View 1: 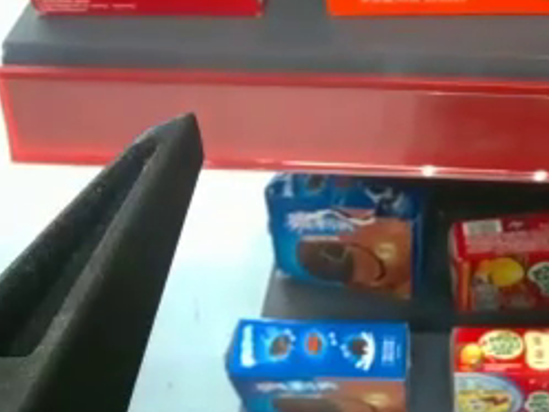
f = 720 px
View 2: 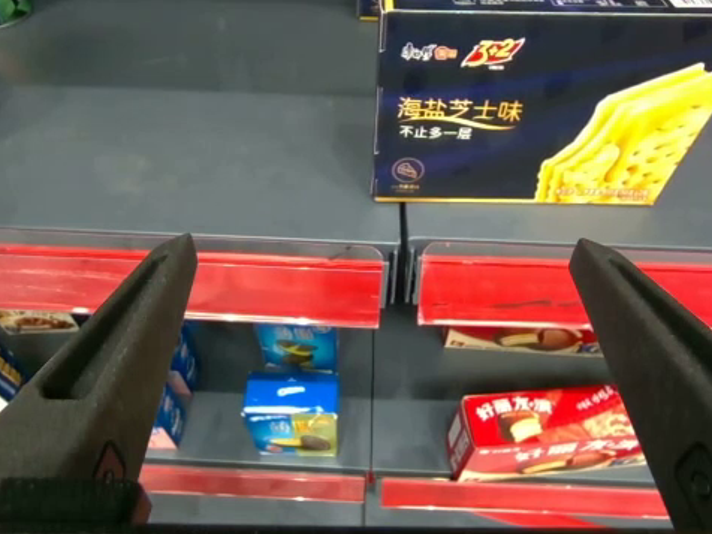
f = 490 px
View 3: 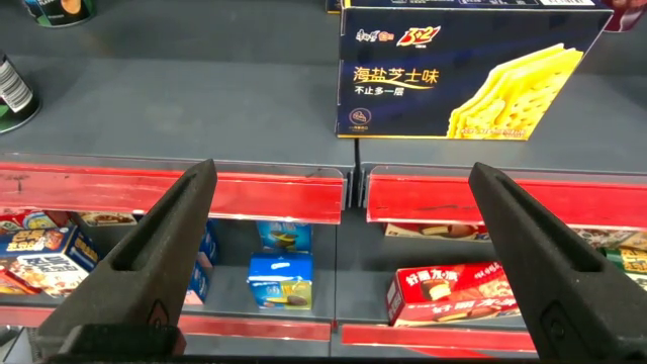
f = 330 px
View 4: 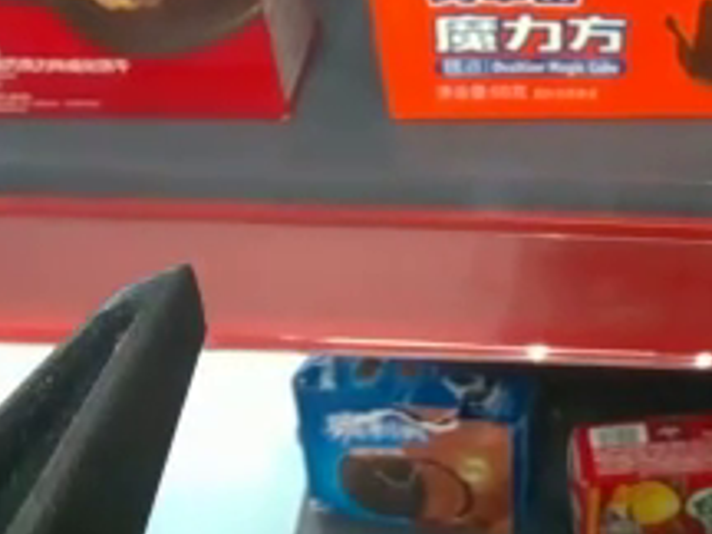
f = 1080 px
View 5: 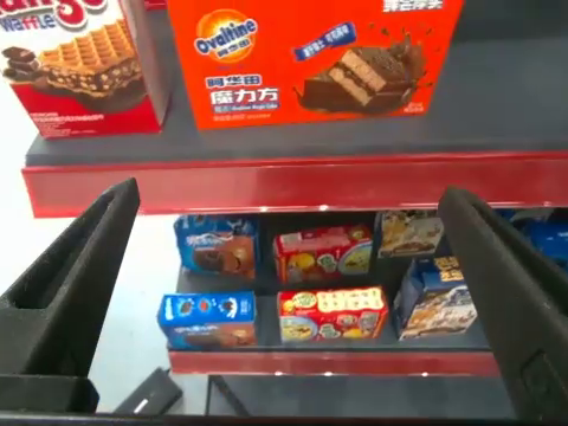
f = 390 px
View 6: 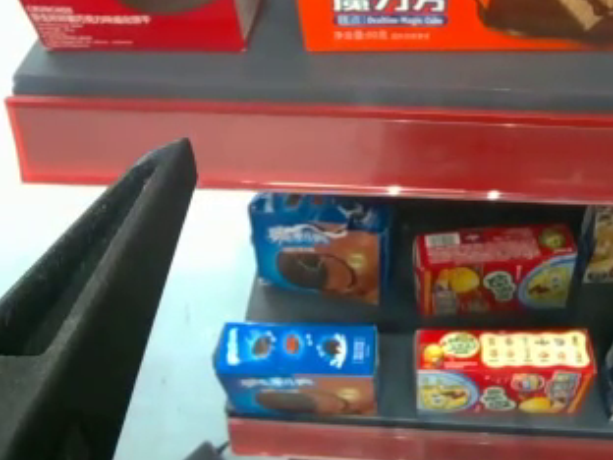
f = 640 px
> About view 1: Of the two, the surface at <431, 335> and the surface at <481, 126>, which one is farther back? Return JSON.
{"result": "surface at <431, 335>"}
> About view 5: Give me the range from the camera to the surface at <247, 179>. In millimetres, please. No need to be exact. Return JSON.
{"result_mm": 268}
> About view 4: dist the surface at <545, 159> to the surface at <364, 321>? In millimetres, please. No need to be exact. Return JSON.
{"result_mm": 62}
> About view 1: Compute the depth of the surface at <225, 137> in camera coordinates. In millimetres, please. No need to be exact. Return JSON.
{"result_mm": 286}
